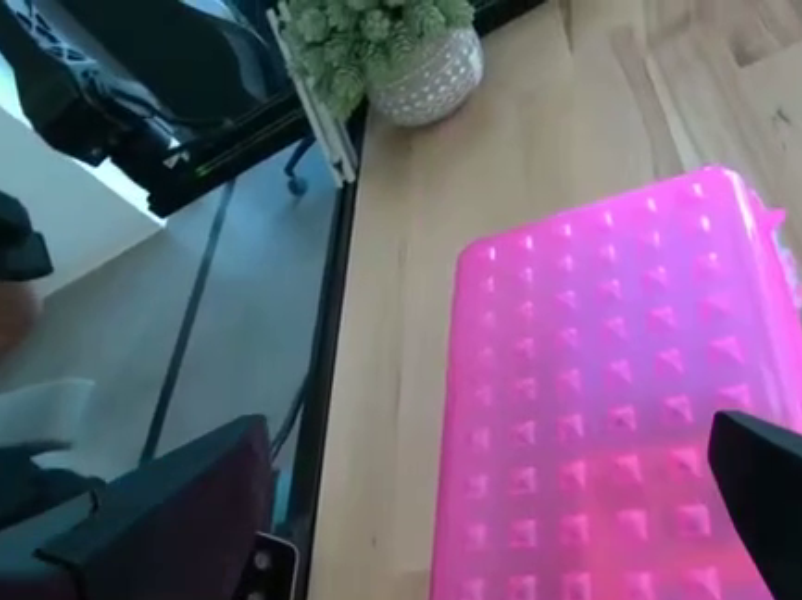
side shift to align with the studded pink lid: right 3.9 cm
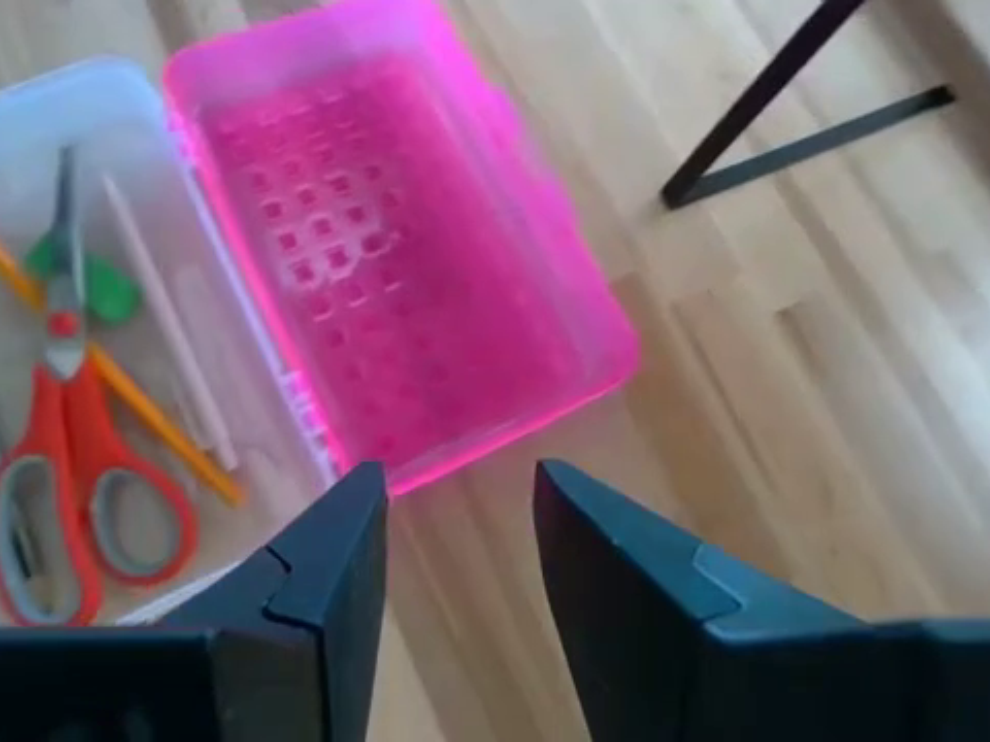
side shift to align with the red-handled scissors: left 13.7 cm
